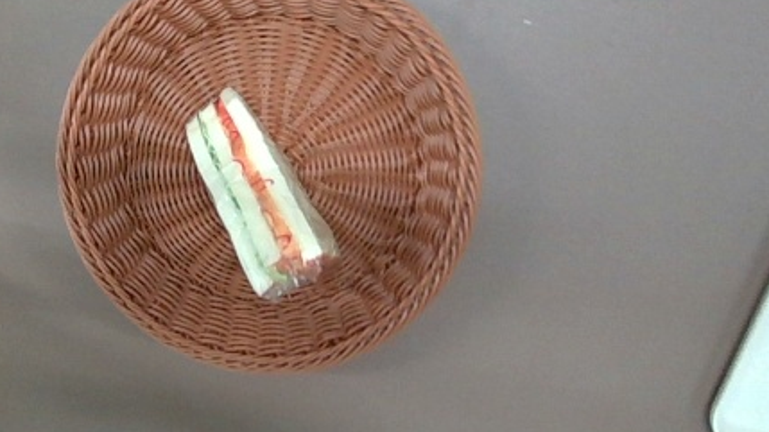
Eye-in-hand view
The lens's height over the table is 0.526m.
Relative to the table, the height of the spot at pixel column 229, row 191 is 0.081m.
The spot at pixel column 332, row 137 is 0.020m above the table.
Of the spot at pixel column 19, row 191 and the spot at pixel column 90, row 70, the spot at pixel column 19, row 191 is lower.
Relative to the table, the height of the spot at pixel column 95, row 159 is 0.036m.
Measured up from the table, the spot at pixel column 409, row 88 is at 0.020m.
